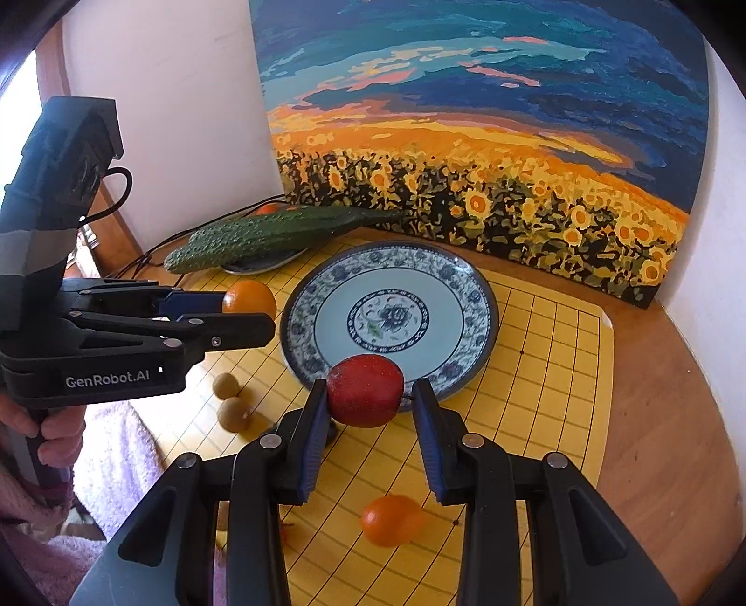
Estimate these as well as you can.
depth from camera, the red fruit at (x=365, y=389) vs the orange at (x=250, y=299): closer
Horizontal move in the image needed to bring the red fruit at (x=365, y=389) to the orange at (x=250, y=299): left.
